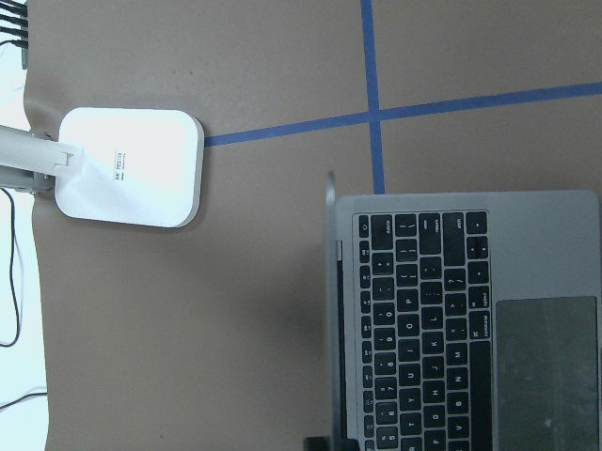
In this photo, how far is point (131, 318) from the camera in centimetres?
47.7

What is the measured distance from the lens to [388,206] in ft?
1.048

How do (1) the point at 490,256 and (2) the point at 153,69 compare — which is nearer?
(1) the point at 490,256

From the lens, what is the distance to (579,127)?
1.174 feet

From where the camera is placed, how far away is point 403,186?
39.7cm

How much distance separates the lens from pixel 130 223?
1.567 feet

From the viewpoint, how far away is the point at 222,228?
448 millimetres

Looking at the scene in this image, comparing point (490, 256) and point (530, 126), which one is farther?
point (530, 126)

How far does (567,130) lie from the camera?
0.360 metres

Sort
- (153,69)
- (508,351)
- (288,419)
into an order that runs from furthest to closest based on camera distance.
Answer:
(153,69) > (288,419) > (508,351)

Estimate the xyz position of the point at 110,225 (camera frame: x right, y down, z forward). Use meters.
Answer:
(-0.212, -0.002, 0.485)

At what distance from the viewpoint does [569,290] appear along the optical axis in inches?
12.41

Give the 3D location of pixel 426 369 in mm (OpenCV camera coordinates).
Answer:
(91, 103, 315)

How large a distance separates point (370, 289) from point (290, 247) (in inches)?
5.11

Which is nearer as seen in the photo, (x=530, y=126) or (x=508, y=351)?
(x=508, y=351)

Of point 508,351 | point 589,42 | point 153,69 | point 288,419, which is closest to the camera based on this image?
point 508,351

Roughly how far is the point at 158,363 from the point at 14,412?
369 millimetres

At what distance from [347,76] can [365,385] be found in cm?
27.5

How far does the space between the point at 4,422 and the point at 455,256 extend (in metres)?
0.723

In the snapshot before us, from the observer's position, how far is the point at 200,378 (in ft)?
1.486

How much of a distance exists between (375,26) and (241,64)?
5.40 inches

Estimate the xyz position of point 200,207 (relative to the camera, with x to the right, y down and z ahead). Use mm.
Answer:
(-104, -21, 455)

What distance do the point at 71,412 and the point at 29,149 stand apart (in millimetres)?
300
